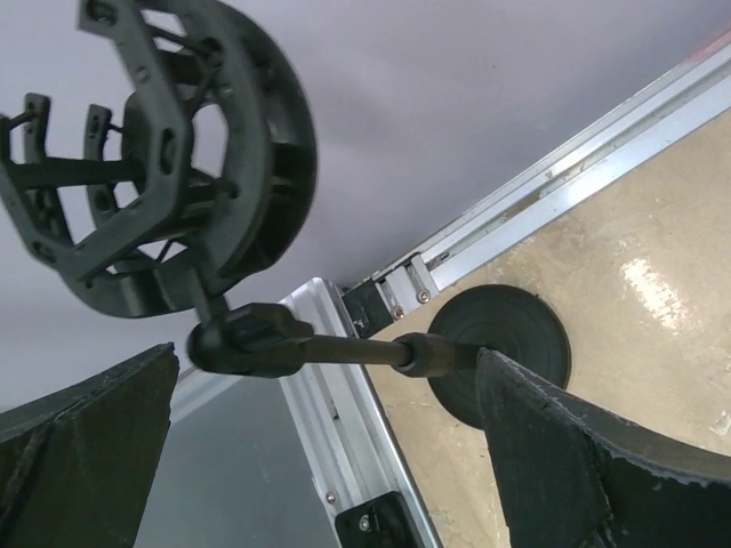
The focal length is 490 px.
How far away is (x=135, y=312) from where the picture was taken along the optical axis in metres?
0.16

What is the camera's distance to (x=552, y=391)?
0.11 m

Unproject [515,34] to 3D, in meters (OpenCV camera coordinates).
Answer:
(0.087, -0.139, 0.287)

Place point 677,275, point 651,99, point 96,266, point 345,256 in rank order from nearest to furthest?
point 96,266 < point 677,275 < point 651,99 < point 345,256

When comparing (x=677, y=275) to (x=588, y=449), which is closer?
(x=588, y=449)

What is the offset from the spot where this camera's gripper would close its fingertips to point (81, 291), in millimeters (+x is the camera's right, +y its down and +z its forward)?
(-81, -20, 10)

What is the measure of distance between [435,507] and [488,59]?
1.070ft

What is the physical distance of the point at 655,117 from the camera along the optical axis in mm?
356

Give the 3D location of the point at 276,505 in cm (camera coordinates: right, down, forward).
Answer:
(-8.4, 21.9, 45.9)

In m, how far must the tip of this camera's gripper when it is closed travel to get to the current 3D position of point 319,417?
0.32

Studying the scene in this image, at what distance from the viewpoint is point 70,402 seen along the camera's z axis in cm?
9.4

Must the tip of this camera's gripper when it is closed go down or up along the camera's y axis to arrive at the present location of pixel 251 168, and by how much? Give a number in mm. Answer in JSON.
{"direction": "up", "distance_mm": 54}

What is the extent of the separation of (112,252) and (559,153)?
357mm

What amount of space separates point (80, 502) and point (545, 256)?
341mm

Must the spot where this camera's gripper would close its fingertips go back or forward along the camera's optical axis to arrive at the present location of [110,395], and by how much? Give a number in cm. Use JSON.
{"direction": "back", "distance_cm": 4.5}

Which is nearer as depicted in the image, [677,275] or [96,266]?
[96,266]

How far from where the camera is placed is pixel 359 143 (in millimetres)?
316

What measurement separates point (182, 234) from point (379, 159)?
215 mm

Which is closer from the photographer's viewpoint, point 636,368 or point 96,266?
point 96,266

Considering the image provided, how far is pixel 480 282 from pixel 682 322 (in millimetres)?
138

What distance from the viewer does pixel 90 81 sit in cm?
21.1

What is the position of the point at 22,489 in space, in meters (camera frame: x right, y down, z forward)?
(-0.054, 0.034, 0.074)

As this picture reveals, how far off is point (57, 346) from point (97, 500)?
1.134ft

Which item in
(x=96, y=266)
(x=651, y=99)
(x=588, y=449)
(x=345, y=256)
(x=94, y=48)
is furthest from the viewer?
(x=345, y=256)

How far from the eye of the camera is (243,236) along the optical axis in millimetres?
138

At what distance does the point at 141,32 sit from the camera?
0.11 m

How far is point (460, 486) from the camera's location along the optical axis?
1.239 feet
